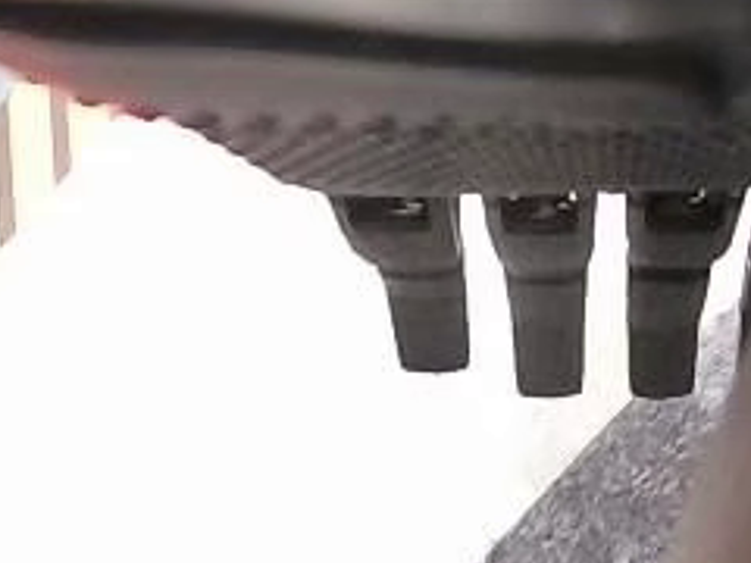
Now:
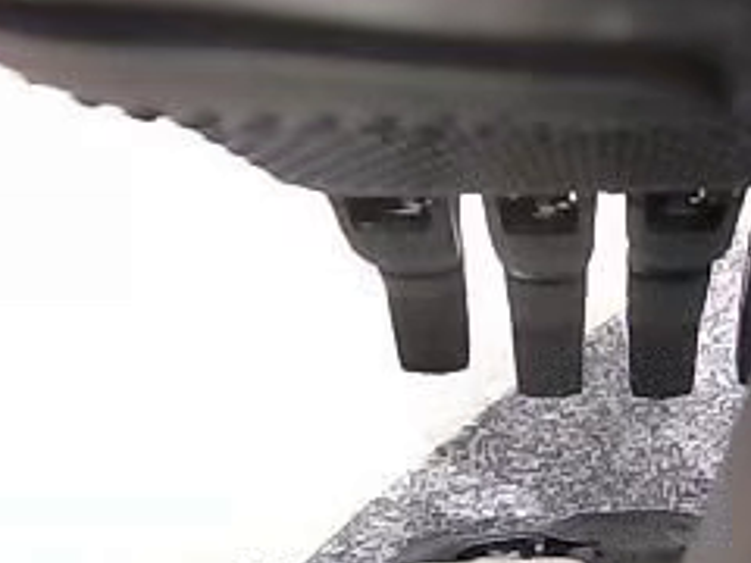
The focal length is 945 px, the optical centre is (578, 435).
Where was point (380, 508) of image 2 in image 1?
out of view
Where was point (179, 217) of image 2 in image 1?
[210, 433]
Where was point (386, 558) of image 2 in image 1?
out of view
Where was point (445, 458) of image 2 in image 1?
out of view
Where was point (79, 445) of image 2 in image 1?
out of view
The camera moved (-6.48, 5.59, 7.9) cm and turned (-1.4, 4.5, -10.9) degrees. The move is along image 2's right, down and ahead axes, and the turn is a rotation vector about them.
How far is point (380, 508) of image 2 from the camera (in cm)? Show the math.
In image 1: out of view, so can't triangulate
Depth ~ 52.5 cm
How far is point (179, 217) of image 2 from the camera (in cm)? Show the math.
In image 1: (210, 433)
Lens distortion: small
With the camera's turn undone = (210, 433) rotated by (1.4, -4.5, 10.9) degrees = (131, 330)
Disparity in y = 330 - 217 = 113 px
Pixels from centre = 330 - 435 = -105 px
Depth = (focal length * move down - pixels from centre * move ahead) / disparity = (945 * 5.59 - (-105) * 7.9) / 113 = (5282.55 - (-829.5)) / 113 = 6112.05 / 113 = 54.1 cm
